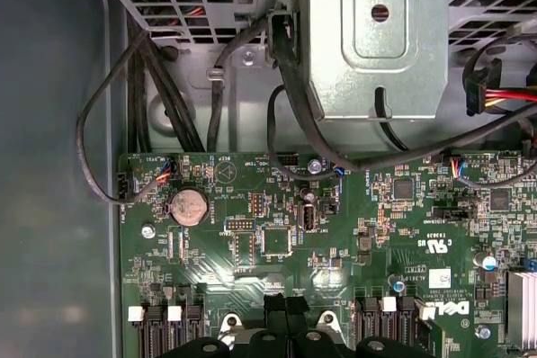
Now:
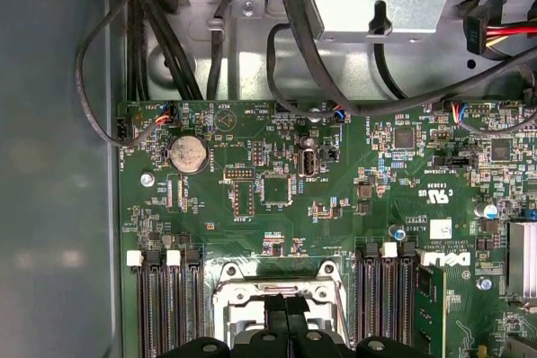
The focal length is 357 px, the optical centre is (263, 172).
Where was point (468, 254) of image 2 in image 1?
[467, 302]
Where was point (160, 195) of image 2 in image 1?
[161, 247]
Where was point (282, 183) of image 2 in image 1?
[283, 234]
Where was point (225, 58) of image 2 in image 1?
[225, 106]
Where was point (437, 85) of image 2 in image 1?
[436, 134]
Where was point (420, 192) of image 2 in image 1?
[419, 242]
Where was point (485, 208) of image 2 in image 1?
[484, 259]
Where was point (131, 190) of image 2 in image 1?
[132, 242]
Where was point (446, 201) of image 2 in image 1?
[445, 250]
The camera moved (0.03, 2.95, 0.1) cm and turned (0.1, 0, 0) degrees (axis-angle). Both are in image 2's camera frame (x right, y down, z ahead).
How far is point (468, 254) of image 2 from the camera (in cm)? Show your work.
Same point in image 1: (467, 302)
Lens distortion: small
Without the rotation = (467, 302) rotated by (-0.1, 0, 0) degrees = (467, 303)
Parallax in y = 303 − 254 = 49 px
Pixels from centre = 303 − 172 = 131 px
Depth = (focal length × move down − pixels from centre × move ahead) ÷ parallax = (357 × 2.95 − 131 × 0.1) ÷ 49 = (1053.15 − 13.1) ÷ 49 = 1040.05 ÷ 49 = 21.2 cm
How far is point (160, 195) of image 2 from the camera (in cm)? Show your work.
Same point in image 1: (161, 247)
Lens distortion: small
Without the rotation = (161, 247) rotated by (-0.1, 0, 0) degrees = (161, 248)
Parallax in y = 248 − 195 = 53 px
Pixels from centre = 248 − 172 = 76 px
Depth = (focal length × move down − pixels from centre × move ahead) ÷ parallax = (357 × 2.95 − 76 × 0.1) ÷ 53 = (1053.15 − 7.6) ÷ 53 = 1045.55 ÷ 53 = 19.7 cm
